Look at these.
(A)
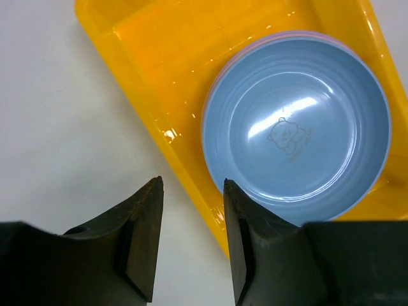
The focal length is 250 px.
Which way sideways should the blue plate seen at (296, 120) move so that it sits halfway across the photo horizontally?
left
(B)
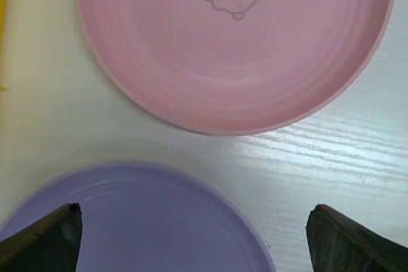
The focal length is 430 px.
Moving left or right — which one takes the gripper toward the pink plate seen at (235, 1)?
right
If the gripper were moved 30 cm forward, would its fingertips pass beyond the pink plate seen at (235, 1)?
yes
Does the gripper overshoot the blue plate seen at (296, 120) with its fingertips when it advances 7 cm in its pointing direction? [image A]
no
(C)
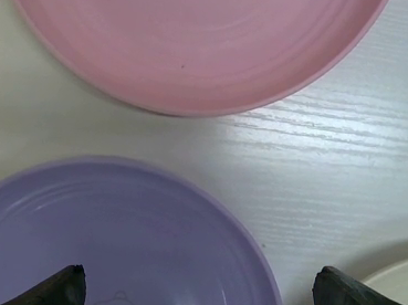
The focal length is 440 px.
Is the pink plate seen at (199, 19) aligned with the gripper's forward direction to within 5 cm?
yes
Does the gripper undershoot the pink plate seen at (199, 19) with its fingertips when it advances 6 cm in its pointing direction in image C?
yes
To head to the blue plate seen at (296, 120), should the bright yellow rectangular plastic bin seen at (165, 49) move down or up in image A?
down
